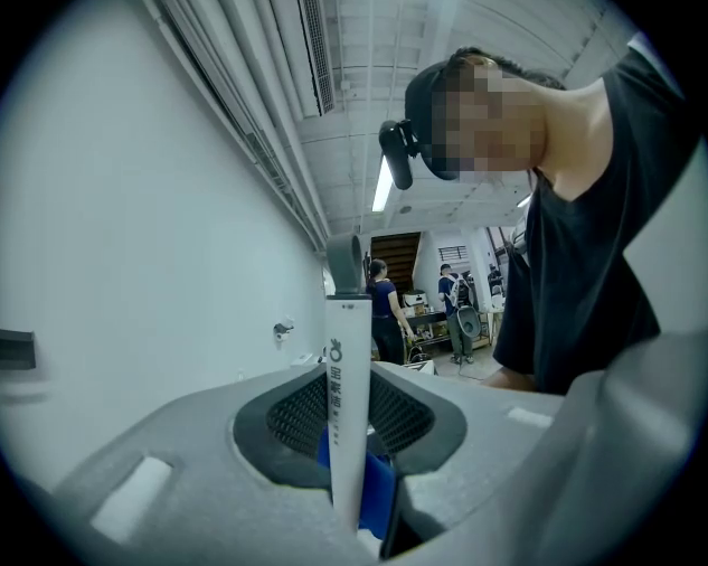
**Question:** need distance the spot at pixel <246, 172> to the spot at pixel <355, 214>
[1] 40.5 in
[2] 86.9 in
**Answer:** 2

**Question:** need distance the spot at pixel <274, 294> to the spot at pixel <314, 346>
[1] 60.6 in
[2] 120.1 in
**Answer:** 1

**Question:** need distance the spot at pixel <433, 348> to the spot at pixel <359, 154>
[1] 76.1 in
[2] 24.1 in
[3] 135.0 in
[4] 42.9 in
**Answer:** 3

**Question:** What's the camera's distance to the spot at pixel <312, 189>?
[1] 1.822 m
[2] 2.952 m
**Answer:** 1

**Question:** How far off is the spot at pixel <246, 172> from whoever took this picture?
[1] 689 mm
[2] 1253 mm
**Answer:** 2

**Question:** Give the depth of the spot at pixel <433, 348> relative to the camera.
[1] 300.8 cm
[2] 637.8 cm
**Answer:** 1

